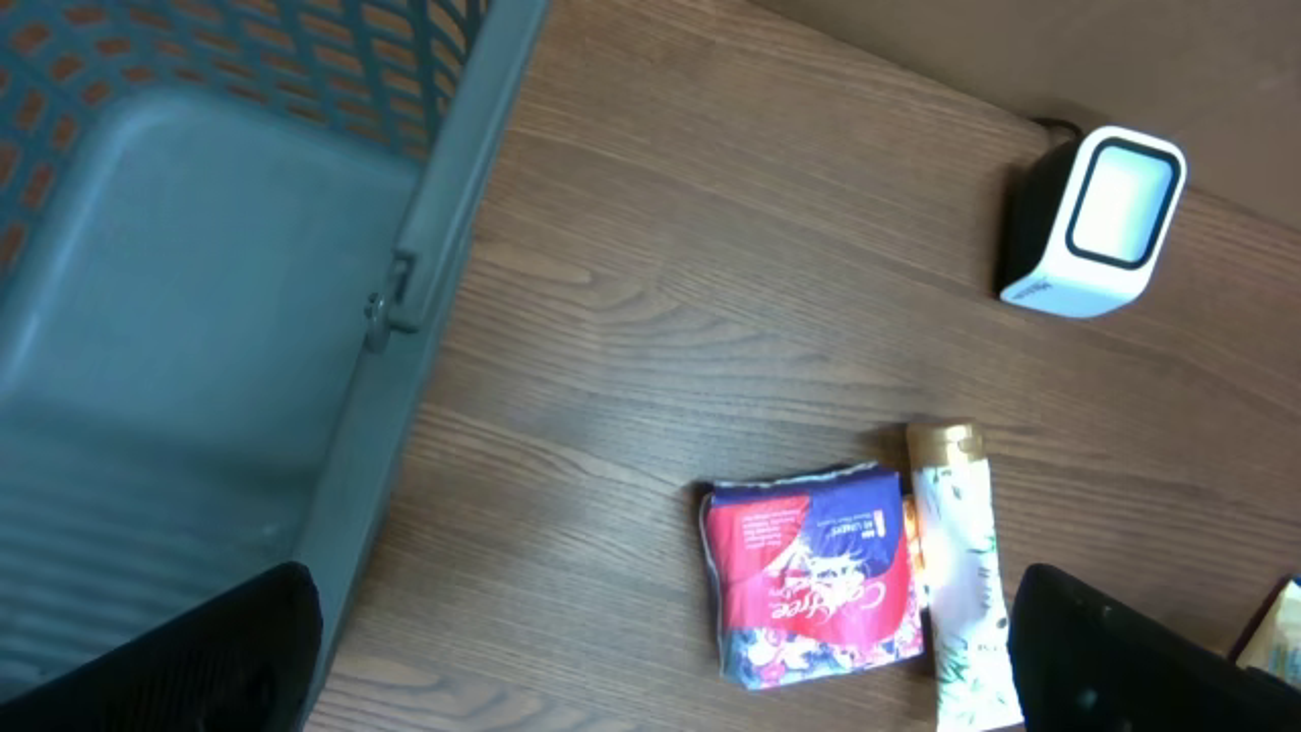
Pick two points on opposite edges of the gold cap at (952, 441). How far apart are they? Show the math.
True size ≈ 4.7 cm
Edges: (910, 446), (982, 439)
Apparent size = √((982 − 910)² + (446 − 439)²) = 72 px
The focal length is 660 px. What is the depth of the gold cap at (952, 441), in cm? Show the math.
Depth = focal length × true size / apparent size = 660 × 4.7 / 72 = 43.1 cm
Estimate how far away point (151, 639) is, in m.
0.069
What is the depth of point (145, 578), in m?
0.371
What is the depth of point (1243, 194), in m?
0.572
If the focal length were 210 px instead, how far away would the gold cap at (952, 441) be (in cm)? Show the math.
Depth = focal length × true size / apparent size = 210 × 4.7 / 72 = 13.7 cm
